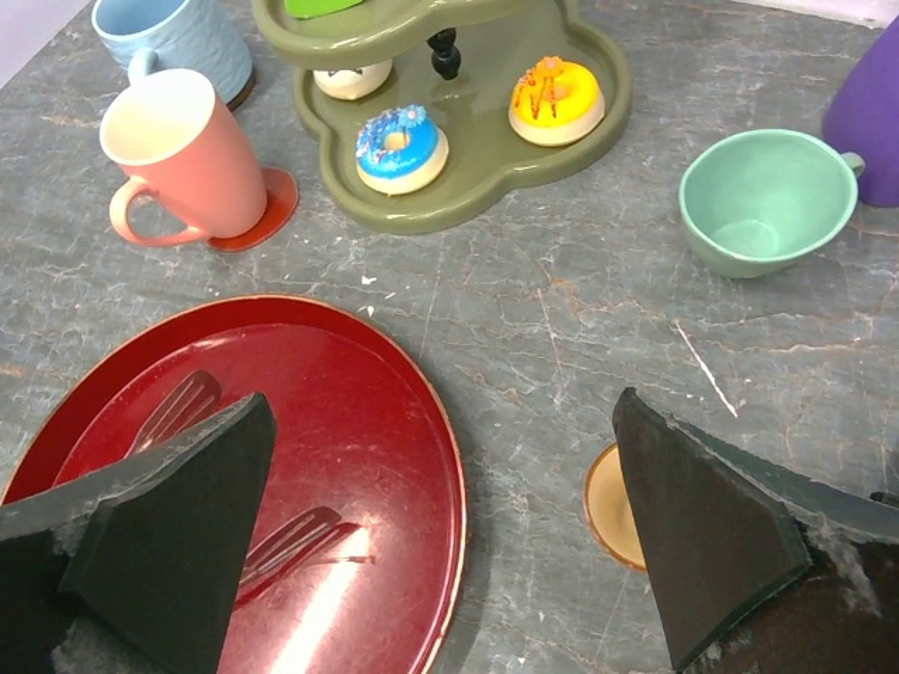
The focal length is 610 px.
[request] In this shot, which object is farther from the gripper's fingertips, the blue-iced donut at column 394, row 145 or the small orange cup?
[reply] the blue-iced donut
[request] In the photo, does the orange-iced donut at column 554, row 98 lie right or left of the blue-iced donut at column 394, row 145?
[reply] right
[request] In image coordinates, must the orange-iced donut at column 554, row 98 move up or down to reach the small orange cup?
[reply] down
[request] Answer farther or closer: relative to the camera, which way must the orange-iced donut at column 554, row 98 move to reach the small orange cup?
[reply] closer
